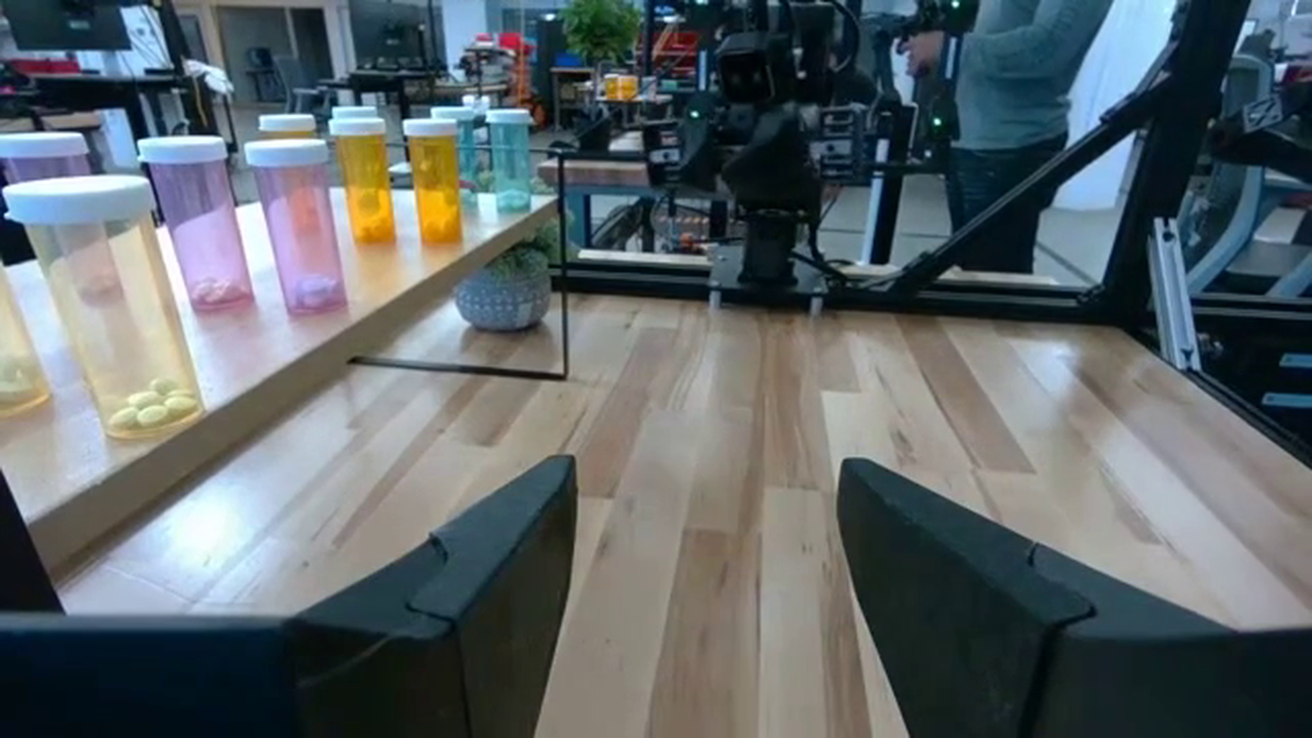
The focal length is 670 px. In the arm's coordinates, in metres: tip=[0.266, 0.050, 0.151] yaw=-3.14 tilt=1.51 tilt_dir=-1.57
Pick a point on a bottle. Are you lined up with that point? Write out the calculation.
Bottle: at (85, 214)
Spot straight below the gripper: below the picture
Gap right in the picture ~ -0.147 m
Gap up in the picture ~ 0.064 m
Picture right, in the arm's axes = (cos(yaw), sin(yaw)) = (cos(-3.14), sin(-3.14)) = (-1.000, -0.002)
Picture up, in the arm's axes = (-sin(yaw), cos(yaw)) = (0.002, -1.000)
Move = gap right * picture right + gap up * picture up = -0.147 * (-1.000, -0.002) + 0.064 * (0.002, -1.000) = (0.147, -0.064) m
Target = tip + move = (0.266, 0.050) + (0.147, -0.064) = (0.413, -0.014) m
Distance to move = sqrt(0.147**2 + (-0.064)**2) = 0.160 m
Lined up (within 0.02 m)? 0.160 >= 0.02, so no
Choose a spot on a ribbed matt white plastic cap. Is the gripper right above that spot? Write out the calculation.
Ribbed matt white plastic cap: at (175, 150)
Spot straight below the gripper: below the picture
Gap right in the picture ~ -0.181 m
Gap up in the picture ~ 0.147 m
Picture right, in the arm's axes = (cos(yaw), sin(yaw)) = (cos(-3.14), sin(-3.14)) = (-1.000, -0.002)
Picture up, in the arm's axes = (-sin(yaw), cos(yaw)) = (0.002, -1.000)
Move = gap right * picture right + gap up * picture up = -0.181 * (-1.000, -0.002) + 0.147 * (0.002, -1.000) = (0.181, -0.147) m
Target = tip + move = (0.266, 0.050) + (0.181, -0.147) = (0.447, -0.097) m
Distance to move = sqrt(0.181**2 + (-0.147)**2) = 0.233 m
Lined up (within 0.02 m)? 0.233 >= 0.02, so no
